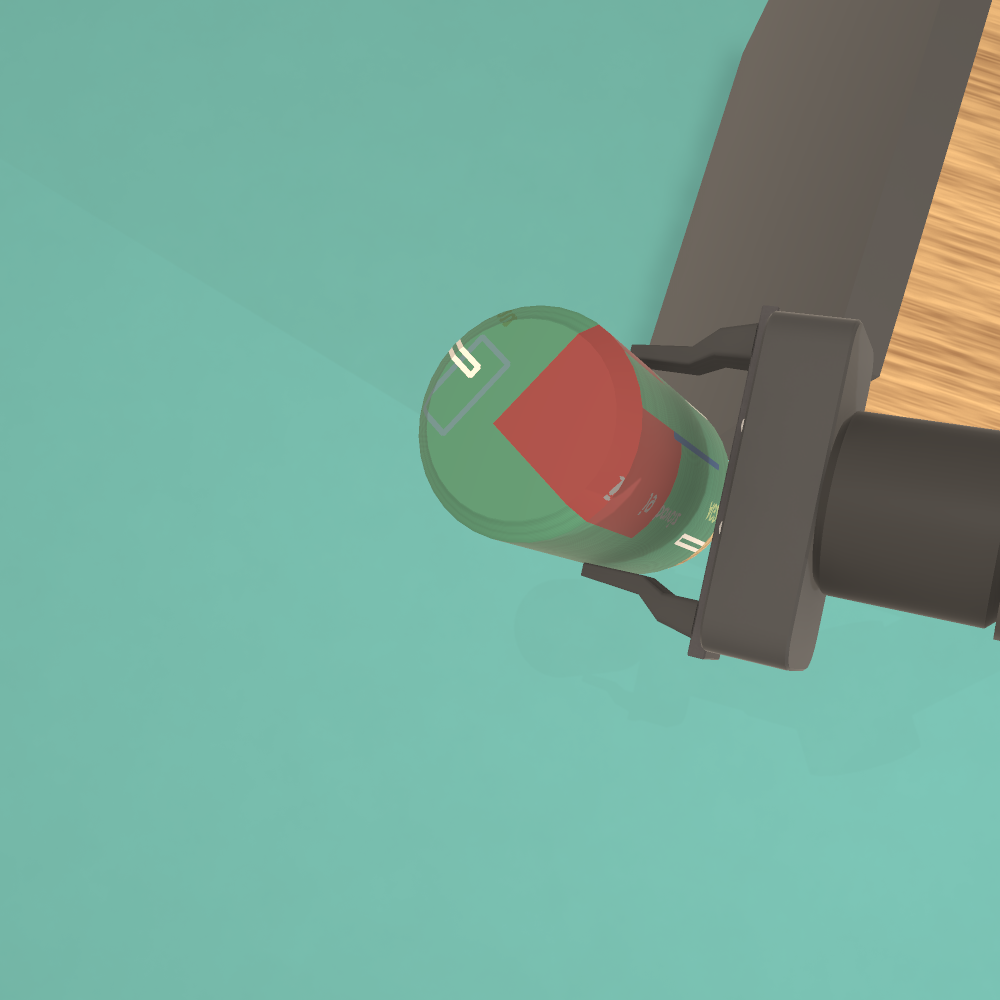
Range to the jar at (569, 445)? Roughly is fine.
roughly 13 inches
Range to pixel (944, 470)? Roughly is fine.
roughly 13 inches
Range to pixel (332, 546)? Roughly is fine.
roughly 53 inches
